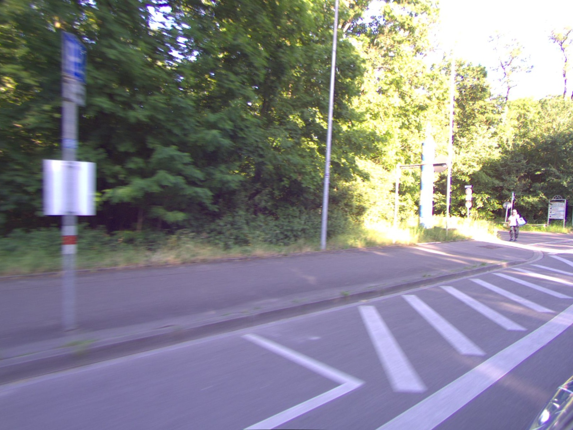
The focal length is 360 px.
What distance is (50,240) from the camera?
7734 mm

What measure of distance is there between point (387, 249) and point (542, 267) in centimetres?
434

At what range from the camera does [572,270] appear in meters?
9.73

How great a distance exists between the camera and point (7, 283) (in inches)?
223

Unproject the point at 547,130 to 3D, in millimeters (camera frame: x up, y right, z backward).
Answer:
(6442, 20817, -28422)

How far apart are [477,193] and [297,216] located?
80.7 feet

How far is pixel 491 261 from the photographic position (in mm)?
10542

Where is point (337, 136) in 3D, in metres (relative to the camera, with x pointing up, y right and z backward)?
(2.80, 1.88, -13.21)

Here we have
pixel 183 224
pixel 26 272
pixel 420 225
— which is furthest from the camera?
pixel 420 225

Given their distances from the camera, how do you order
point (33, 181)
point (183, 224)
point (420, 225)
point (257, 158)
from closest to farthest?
1. point (33, 181)
2. point (183, 224)
3. point (257, 158)
4. point (420, 225)

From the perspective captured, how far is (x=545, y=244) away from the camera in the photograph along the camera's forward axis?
1690cm

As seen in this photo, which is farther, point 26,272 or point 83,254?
point 83,254

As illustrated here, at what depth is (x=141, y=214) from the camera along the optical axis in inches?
371

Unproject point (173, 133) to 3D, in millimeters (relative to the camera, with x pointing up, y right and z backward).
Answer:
(2036, -2937, -9212)

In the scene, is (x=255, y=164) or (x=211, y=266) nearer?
(x=211, y=266)

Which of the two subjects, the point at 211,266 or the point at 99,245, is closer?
the point at 211,266

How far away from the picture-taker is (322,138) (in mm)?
13458

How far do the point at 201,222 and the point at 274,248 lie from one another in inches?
137

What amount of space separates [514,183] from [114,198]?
108 ft

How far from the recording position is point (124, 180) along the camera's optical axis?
27.7ft

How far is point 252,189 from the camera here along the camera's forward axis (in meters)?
14.9

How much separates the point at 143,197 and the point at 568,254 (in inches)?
578

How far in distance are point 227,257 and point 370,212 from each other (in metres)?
9.54
